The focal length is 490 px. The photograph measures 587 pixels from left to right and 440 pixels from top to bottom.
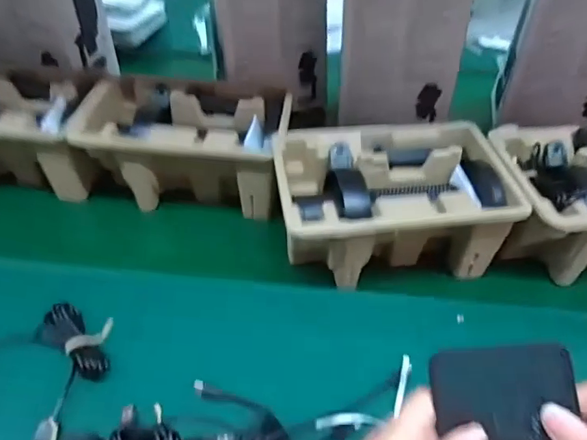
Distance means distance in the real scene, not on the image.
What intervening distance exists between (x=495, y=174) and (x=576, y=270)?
131 mm

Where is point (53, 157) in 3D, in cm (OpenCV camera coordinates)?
(-27.4, -7.2, 56.2)

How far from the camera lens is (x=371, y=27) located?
60.4cm

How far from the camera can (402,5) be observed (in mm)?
588

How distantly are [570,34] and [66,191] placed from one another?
0.657m

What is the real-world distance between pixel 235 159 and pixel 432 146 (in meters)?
0.210

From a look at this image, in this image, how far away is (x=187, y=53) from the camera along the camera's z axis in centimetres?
109.2

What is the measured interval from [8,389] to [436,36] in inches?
23.82

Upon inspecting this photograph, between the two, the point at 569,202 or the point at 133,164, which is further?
the point at 133,164

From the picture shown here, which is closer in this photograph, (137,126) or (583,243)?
(583,243)

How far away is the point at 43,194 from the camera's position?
0.624 m

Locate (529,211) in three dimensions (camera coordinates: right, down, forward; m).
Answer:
(0.217, -0.007, 0.452)

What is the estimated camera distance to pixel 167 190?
1.958 feet

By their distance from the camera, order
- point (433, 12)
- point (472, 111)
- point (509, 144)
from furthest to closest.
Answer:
point (472, 111) > point (433, 12) > point (509, 144)

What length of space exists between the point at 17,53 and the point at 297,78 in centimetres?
38.9

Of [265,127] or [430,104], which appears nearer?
[265,127]

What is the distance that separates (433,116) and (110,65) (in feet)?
1.667

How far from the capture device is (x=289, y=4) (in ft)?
2.144

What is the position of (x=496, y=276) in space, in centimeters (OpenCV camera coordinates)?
(23.6, 6.6, 57.0)

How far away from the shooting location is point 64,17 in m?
0.667

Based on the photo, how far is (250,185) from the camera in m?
0.550

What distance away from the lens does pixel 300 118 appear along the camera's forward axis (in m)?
0.760

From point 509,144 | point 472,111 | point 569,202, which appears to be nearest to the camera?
point 569,202
